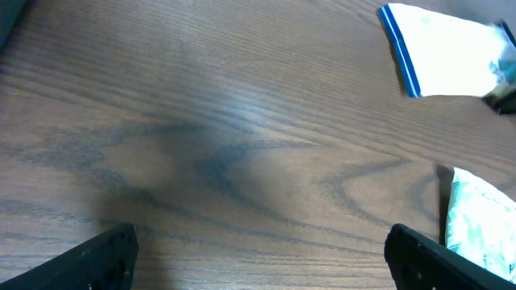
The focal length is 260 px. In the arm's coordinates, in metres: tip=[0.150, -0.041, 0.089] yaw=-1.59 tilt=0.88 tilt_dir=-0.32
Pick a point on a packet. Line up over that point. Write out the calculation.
Packet: pixel (455, 52)
Going straight down, the gripper lands at: (207, 242)
Gap right in the image ≈ 0.292 m
Gap up in the image ≈ 0.232 m
Image right, in the arm's axes = (cos(yaw), sin(yaw)) = (cos(-1.59), sin(-1.59)) = (-0.019, -1.000)
Image up, in the arm's axes = (-sin(yaw), cos(yaw)) = (1.000, -0.019)
Move = gap right × image right + gap up × image up = 0.292 × (-0.019, -1.000) + 0.232 × (1.000, -0.019) = (0.226, -0.296) m
Goal = tip + move = (0.150, -0.041) + (0.226, -0.296) = (0.376, -0.337) m
Distance to move = √(0.226² + (-0.296)²) = 0.372 m
Lined up before the move (within 0.02 m)? 0.372 ≥ 0.02, so no
